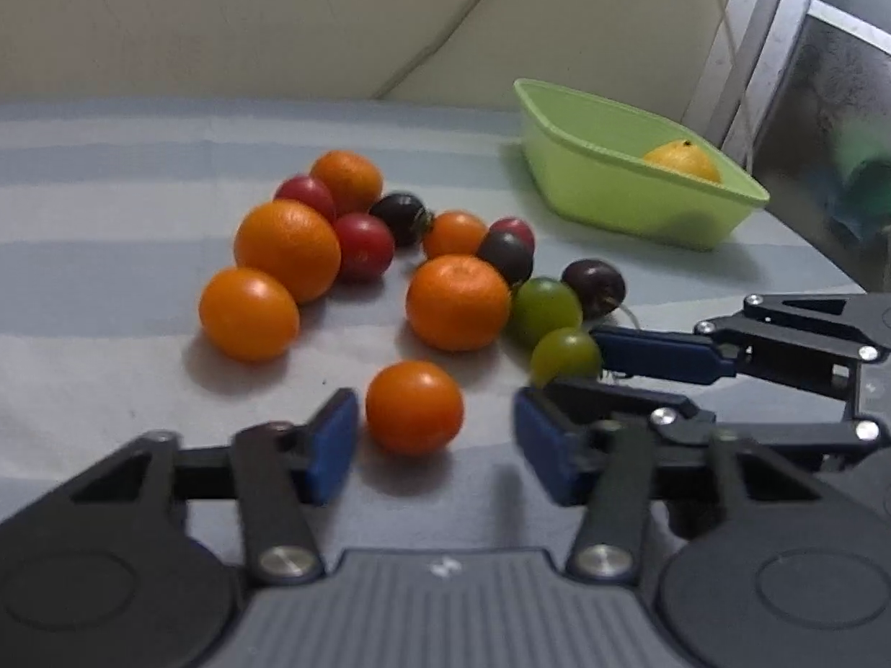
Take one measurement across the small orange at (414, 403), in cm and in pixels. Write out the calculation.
Physical size: about 2.9 cm
Edges: (414, 360), (414, 457)
Size in the image = 457 - 360 = 97 px
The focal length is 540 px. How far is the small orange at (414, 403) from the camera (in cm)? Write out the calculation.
Depth = focal length * physical size / size in the image = 540 * 2.9 / 97 = 16.1 cm
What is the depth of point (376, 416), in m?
0.15
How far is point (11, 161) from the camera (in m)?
0.24
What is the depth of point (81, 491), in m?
0.07
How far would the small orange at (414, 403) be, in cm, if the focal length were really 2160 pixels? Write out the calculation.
Depth = focal length * physical size / size in the image = 2160 * 2.9 / 97 = 64.6 cm
